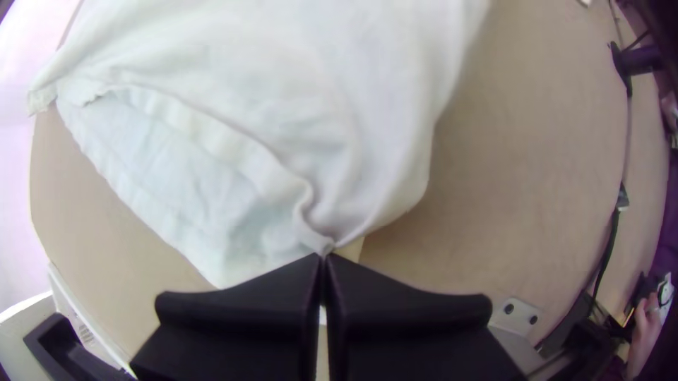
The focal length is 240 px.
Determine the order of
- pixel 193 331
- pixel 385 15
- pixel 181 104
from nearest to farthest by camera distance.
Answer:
pixel 193 331, pixel 385 15, pixel 181 104

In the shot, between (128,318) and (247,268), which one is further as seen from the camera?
(128,318)

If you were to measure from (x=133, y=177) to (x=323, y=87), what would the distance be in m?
0.14

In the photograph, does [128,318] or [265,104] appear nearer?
[265,104]

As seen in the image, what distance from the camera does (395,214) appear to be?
11.3 centimetres

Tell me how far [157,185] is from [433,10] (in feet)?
0.65

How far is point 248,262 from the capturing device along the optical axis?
0.13 meters

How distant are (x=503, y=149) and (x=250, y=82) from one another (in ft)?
0.48

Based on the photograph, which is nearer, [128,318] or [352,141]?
[352,141]

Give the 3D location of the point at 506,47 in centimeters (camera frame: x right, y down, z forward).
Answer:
(11.5, -9.2, 9.7)

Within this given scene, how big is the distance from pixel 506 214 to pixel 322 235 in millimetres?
107

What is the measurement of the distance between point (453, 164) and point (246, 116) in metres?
0.11

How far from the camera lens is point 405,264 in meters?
0.12

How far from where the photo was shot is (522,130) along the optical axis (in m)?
0.10

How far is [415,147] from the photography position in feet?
0.35

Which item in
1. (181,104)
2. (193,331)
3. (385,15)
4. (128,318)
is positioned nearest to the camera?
(193,331)

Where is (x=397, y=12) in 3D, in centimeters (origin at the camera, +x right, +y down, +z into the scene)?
(4.1, -9.9, 9.9)

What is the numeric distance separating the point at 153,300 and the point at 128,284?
0.04 m

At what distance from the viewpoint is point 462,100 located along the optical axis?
108 millimetres

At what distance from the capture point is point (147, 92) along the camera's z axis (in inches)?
4.91

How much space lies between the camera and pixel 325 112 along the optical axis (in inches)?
4.40

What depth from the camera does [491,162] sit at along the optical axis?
11.0cm

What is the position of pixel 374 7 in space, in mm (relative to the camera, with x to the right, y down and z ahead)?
(29, -102, 101)
